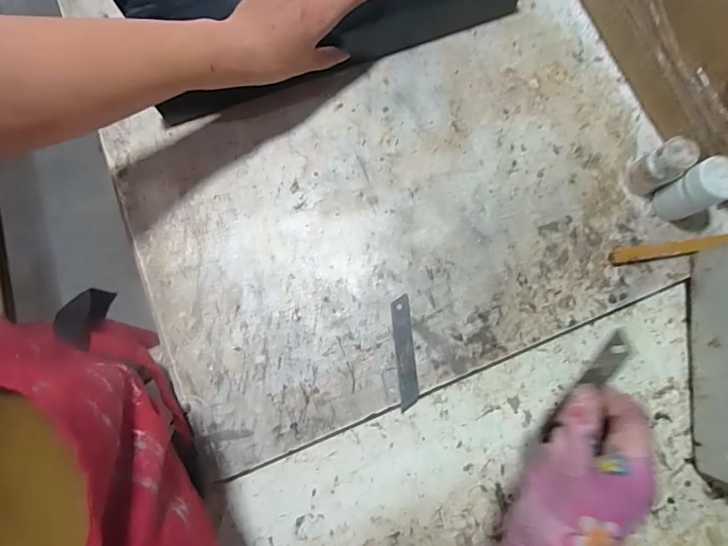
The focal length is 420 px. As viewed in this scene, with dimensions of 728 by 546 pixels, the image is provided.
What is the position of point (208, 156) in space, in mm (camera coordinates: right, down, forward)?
(-163, -123, 441)

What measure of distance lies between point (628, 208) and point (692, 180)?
57 mm

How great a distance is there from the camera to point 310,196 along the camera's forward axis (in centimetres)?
42.7

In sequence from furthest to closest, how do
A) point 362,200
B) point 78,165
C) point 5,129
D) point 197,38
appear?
point 78,165
point 362,200
point 197,38
point 5,129

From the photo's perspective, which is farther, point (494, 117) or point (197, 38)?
point (494, 117)

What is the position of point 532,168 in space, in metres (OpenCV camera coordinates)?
(0.173, -0.107, 0.431)

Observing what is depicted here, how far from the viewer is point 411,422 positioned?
1.297ft

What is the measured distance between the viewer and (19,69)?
0.246 meters

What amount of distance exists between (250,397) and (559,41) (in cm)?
49.3

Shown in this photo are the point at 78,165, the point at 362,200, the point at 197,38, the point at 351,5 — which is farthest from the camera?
the point at 78,165

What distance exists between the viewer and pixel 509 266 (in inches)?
16.13

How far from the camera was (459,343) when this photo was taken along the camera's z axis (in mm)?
395

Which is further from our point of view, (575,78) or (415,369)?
(575,78)

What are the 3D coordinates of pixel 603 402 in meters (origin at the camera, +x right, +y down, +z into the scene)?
(0.156, 0.085, 0.274)

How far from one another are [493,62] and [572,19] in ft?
0.347

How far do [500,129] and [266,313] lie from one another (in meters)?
0.305

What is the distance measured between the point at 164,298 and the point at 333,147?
0.227 meters

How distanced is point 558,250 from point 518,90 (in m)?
0.178

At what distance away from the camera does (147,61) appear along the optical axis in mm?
298

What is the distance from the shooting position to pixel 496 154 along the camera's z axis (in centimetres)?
43.4

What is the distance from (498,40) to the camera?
46.2 cm

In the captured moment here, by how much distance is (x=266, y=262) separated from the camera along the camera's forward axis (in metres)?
0.412
